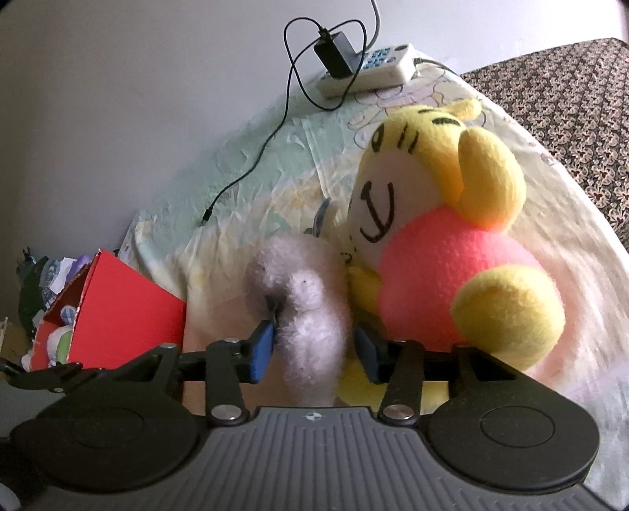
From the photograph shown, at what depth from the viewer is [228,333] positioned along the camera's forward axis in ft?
0.892

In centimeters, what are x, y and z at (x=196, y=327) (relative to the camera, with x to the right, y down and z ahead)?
(-12.9, 7.6, 29.6)

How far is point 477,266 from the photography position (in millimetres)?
113

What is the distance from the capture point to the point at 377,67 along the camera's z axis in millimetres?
354

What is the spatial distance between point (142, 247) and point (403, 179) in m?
0.530

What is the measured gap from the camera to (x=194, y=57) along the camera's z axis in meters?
0.442

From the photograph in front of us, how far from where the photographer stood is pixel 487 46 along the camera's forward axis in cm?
44.3

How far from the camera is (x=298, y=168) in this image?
1.199ft

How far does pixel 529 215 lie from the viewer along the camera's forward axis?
178mm

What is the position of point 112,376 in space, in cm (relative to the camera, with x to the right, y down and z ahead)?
(-5.5, 3.3, 6.2)

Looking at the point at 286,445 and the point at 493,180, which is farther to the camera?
the point at 493,180

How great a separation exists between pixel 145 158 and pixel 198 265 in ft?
1.390

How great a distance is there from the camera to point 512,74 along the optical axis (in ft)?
1.416

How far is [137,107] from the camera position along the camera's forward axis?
0.493 m

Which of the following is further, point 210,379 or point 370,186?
point 370,186

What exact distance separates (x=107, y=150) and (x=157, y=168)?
0.475 feet

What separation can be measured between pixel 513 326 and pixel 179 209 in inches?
21.68

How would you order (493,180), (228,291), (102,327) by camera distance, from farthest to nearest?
(228,291) > (102,327) > (493,180)

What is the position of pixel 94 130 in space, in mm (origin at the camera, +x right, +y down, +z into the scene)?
(-521, -299, 504)

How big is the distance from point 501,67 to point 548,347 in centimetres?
67.8

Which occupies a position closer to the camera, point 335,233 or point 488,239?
point 488,239

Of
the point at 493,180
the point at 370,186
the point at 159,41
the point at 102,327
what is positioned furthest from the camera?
the point at 159,41

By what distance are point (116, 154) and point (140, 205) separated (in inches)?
6.72
